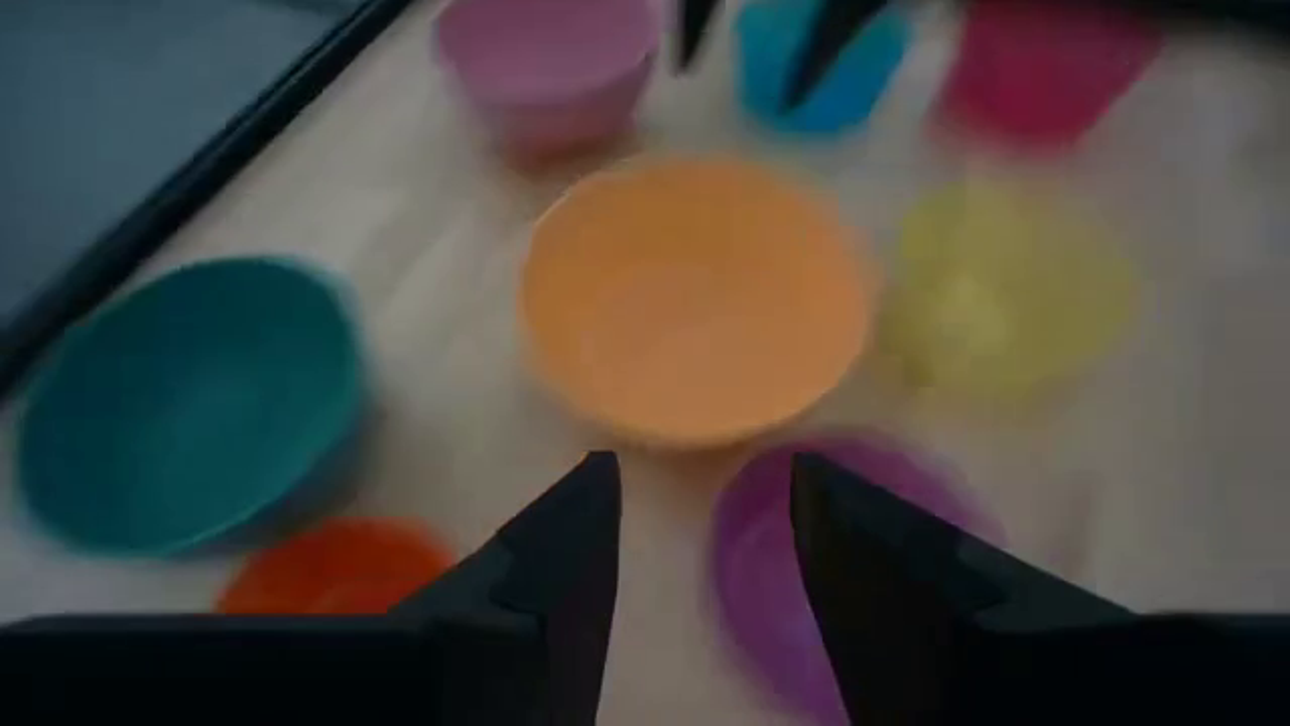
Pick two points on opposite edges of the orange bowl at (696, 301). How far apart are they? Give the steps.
Physical size ≈ 16.6 cm
Edges: (519, 303), (871, 303)
Apparent size = 871 - 519 = 352 px
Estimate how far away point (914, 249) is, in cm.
39.7
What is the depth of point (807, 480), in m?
0.096
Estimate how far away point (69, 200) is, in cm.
154.0
